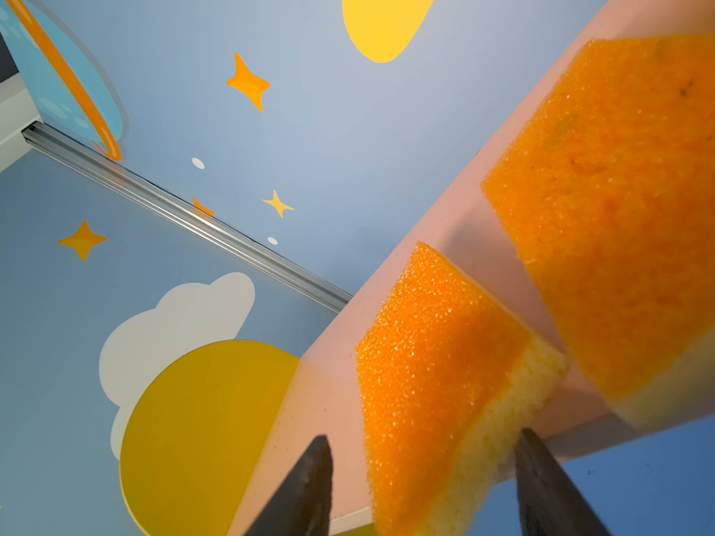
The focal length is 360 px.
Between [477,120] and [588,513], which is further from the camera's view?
[477,120]

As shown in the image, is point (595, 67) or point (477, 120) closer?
point (595, 67)

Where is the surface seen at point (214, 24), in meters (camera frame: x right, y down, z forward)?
(-0.144, -0.237, 0.386)

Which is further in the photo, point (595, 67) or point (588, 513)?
point (595, 67)

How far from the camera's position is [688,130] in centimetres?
6.8

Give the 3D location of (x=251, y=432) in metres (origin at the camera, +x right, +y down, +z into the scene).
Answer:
(-0.113, 0.170, 0.436)

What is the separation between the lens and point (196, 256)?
72.2cm

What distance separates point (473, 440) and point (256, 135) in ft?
1.575

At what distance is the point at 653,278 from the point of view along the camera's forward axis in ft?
0.211

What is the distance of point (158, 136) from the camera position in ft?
1.896

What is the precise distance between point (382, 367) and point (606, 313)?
100 mm

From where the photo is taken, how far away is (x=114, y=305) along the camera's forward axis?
2.156 ft

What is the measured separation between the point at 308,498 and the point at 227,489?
374 mm

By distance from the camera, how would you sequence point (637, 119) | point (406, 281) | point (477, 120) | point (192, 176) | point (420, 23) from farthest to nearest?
point (192, 176), point (477, 120), point (420, 23), point (406, 281), point (637, 119)

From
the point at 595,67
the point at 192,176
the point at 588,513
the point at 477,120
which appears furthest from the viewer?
the point at 192,176

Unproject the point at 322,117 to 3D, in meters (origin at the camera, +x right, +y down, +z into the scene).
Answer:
(-0.038, -0.168, 0.425)

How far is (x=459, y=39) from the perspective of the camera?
0.965ft

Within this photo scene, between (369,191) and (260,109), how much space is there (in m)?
0.163

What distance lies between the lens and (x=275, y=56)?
38.6 cm

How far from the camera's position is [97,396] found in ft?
2.014

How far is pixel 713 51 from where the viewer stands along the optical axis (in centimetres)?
6.8

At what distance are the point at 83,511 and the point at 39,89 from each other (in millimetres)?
559

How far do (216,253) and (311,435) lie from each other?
1.734ft
